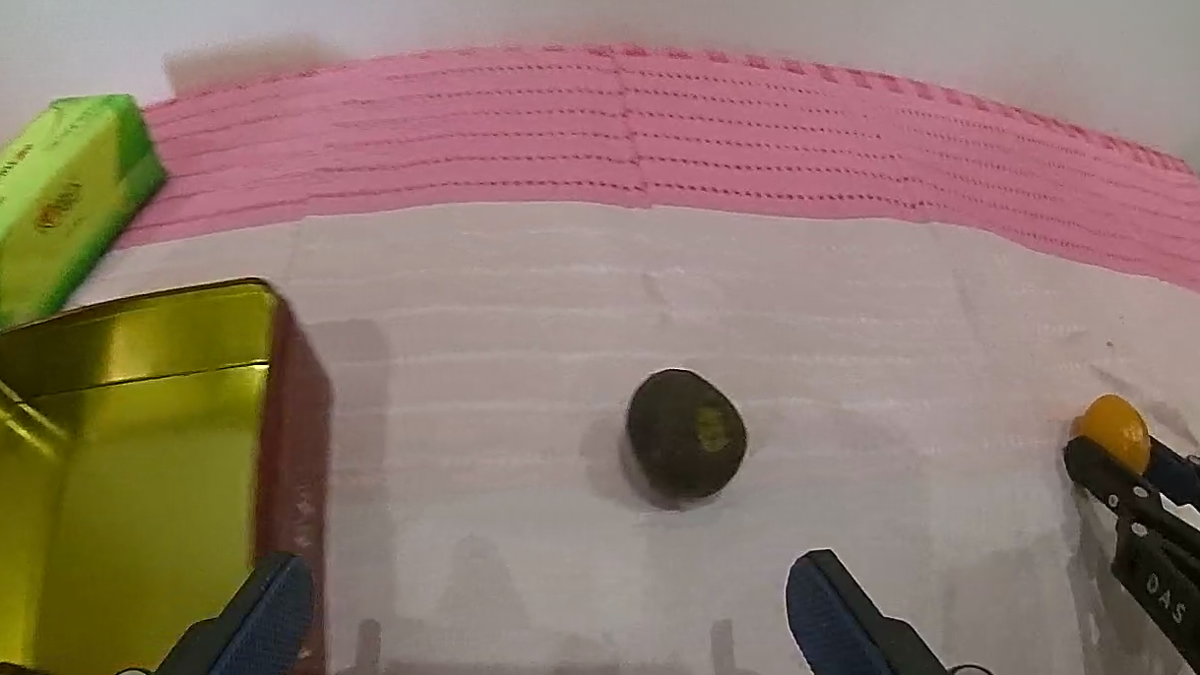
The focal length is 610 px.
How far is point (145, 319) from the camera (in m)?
0.178
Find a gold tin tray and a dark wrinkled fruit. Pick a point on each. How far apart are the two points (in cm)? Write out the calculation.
Gold tin tray: at (108, 460), depth ≈ 18.8 cm
Dark wrinkled fruit: at (682, 424), depth ≈ 17.0 cm
Difference in the image plane ≈ 20.9 cm
Depth difference = 18.8 − 17.0 = 1.8 cm
Distance = √(difference in the image plane² + depth difference²) = √(20.9² + 1.8²) = 21.0 cm
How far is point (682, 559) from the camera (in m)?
0.175
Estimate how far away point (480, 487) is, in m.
0.188
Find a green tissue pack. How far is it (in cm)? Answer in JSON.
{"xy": [42, 212], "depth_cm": 20.4}
